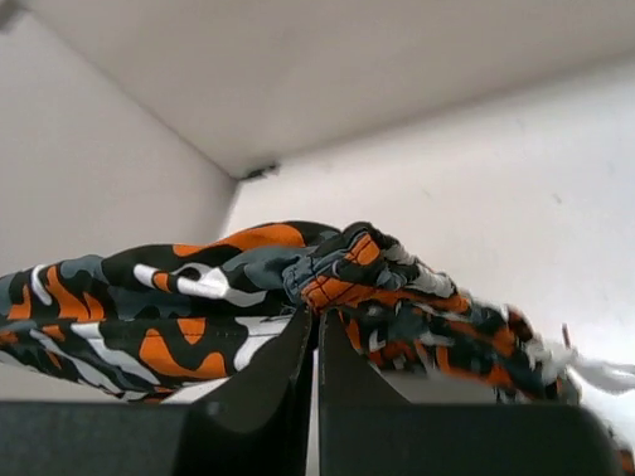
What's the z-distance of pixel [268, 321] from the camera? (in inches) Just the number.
6.4
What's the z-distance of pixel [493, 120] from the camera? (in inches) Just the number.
30.5
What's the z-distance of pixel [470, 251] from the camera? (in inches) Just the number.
26.6
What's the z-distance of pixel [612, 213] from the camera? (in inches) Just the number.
22.7
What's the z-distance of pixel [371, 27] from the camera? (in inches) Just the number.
29.1
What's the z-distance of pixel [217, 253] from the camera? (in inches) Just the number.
6.8
